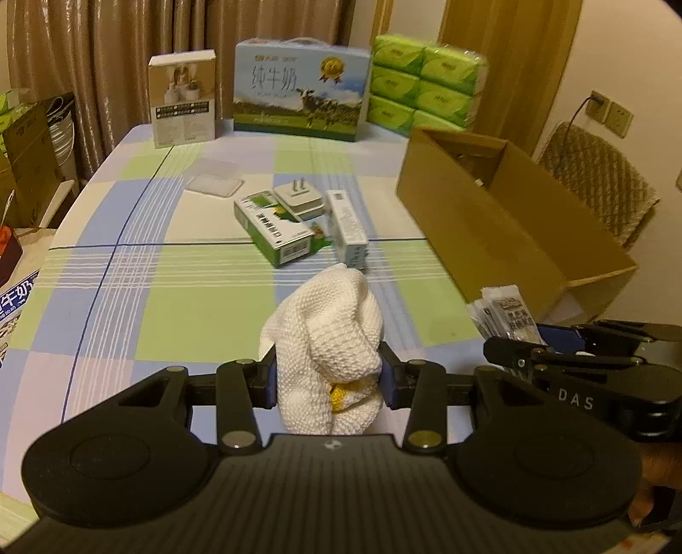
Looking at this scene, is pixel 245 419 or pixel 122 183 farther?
pixel 122 183

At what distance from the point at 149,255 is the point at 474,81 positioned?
0.665m

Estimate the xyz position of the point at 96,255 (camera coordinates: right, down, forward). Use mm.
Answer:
(-306, -20, 331)

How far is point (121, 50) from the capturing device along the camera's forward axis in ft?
3.049

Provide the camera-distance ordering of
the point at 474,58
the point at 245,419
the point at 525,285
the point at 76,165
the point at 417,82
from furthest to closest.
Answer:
1. the point at 76,165
2. the point at 417,82
3. the point at 474,58
4. the point at 525,285
5. the point at 245,419

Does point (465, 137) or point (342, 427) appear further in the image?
point (465, 137)

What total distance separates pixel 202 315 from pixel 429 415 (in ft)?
0.920

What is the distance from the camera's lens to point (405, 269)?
39.3 cm

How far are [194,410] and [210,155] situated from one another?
46.2 centimetres

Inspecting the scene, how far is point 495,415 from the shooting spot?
0.064m

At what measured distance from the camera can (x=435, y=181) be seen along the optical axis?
15.51 inches

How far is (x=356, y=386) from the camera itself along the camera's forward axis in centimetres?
12.5

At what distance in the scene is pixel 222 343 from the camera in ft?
0.930

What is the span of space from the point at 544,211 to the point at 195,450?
0.545 m

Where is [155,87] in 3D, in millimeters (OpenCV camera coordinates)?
(-324, -337, 445)

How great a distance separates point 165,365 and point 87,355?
92mm

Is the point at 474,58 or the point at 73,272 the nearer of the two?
the point at 73,272

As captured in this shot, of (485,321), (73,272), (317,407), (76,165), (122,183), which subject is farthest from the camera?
(76,165)

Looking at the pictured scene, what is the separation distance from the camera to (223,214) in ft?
1.379

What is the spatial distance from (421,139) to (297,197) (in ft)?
0.633

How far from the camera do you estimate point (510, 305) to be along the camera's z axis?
7.71 inches

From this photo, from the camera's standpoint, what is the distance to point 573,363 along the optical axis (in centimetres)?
12.2

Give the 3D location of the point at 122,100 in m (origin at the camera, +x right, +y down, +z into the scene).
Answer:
(-1.004, -0.816, 1.115)
